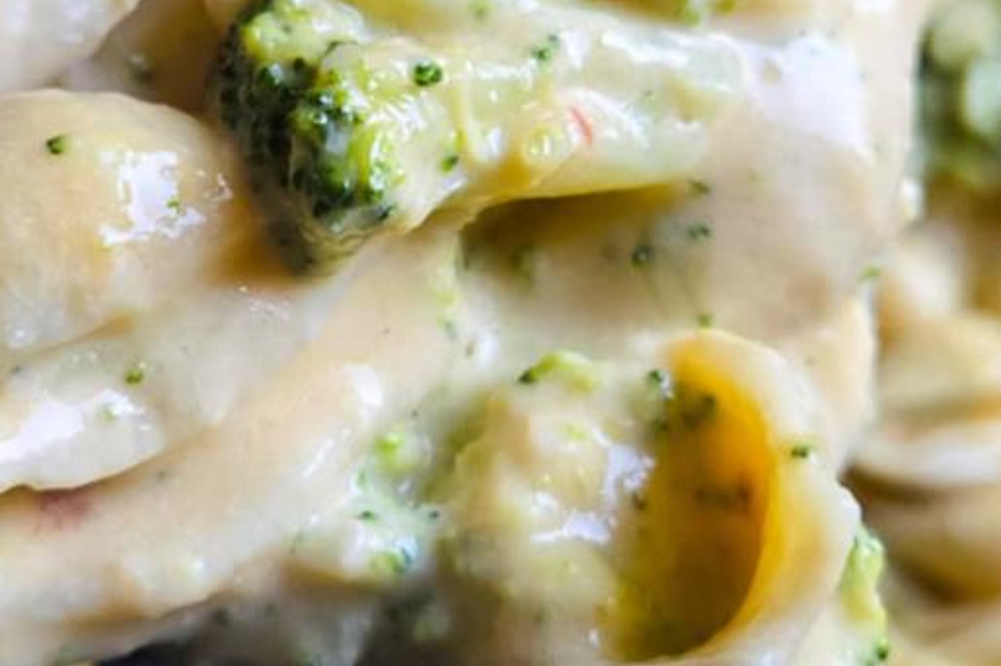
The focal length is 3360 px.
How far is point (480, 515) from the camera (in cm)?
19.3
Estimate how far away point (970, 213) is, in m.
0.298
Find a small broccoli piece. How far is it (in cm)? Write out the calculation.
Pixel: (444, 94)
Endpoints: (209, 98), (731, 90)
Span in the image = sqrt((731 - 209)^2 + (98 - 90)^2) = 522 px
Actual span: about 2.9 cm
Distance from the camera = focal length * actual span / span in the image = 3360 * 2.9 / 522 = 18.7 cm
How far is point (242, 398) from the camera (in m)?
0.192
